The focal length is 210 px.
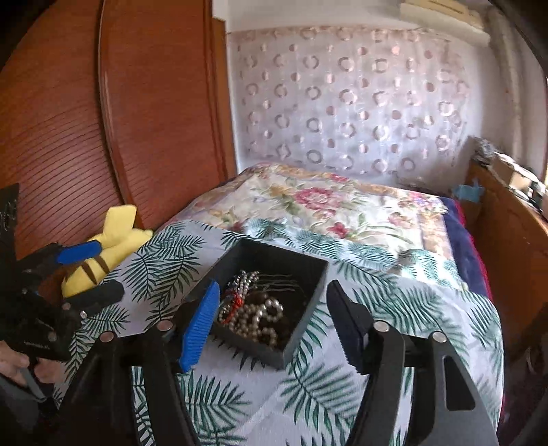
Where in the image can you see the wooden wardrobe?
[102, 120]

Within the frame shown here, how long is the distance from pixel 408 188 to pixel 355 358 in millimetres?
2105

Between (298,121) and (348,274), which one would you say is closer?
(348,274)

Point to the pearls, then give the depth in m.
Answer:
[255, 317], 0.213 m

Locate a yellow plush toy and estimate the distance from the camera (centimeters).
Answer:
(106,250), 51.1 centimeters

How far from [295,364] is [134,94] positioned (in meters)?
1.056

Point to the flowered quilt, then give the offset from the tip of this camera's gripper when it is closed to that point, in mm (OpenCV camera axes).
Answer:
[325, 209], offset (255, -144, 872)

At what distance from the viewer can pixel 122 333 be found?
0.719ft

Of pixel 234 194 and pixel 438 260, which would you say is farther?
pixel 234 194

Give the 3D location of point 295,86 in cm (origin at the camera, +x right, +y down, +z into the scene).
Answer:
(21.3, -136.0, 163.4)

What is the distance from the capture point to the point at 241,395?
168 mm

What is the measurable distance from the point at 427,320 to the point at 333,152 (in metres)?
1.912

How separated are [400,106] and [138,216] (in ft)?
6.775

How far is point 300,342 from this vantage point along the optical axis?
0.712ft

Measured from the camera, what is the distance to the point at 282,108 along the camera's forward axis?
1.814 m

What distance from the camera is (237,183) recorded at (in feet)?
4.079

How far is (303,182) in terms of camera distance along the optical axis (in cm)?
127.2

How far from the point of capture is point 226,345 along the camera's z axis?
0.218 meters

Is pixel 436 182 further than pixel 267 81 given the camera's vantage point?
No

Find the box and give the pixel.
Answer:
(267, 302)

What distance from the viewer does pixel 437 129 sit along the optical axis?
1264 mm

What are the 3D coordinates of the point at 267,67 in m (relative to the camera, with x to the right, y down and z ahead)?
(-0.056, -1.601, 1.606)
